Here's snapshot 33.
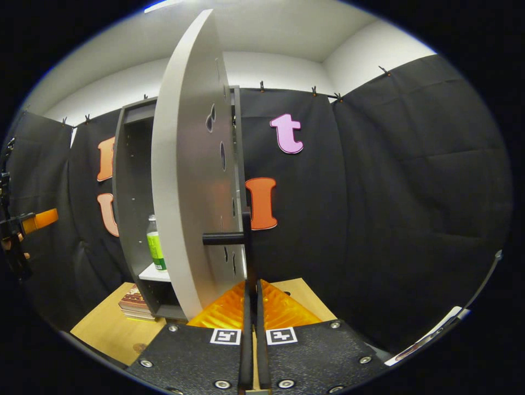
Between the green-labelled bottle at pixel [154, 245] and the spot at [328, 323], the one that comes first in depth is the spot at [328, 323].
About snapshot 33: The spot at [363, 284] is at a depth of 86.2 cm.
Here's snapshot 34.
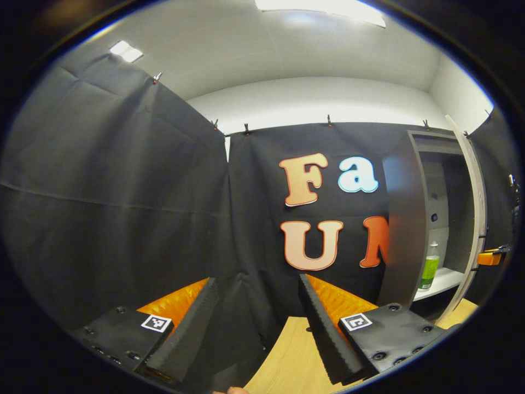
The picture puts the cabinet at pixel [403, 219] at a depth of 50.4 cm.
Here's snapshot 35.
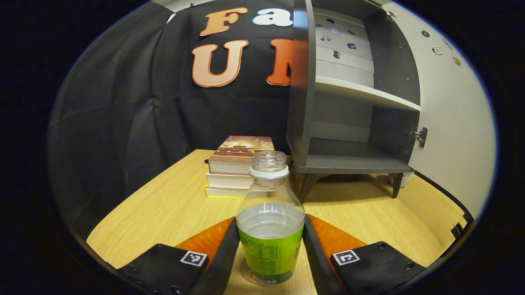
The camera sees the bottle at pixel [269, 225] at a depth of 10.4 cm.
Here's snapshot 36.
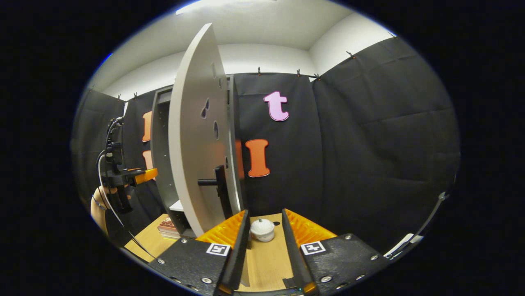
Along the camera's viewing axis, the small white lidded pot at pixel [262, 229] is 59.5 cm out.
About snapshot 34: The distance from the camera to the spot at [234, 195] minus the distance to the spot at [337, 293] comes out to 93.8 cm.
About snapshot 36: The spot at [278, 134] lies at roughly 102.1 cm from the camera.
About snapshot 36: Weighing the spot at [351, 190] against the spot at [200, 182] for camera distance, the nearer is the spot at [200, 182].
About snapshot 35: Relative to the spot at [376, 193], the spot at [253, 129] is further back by 36.5 cm.
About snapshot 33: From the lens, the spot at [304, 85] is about 138.9 cm away.
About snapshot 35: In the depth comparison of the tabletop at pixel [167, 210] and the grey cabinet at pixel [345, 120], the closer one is the tabletop.
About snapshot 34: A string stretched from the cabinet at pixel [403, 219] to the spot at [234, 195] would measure 89.6 cm.
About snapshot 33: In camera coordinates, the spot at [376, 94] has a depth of 69.6 cm.
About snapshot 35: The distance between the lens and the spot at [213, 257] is 6.8 cm.
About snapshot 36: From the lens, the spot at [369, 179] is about 62.4 cm away.
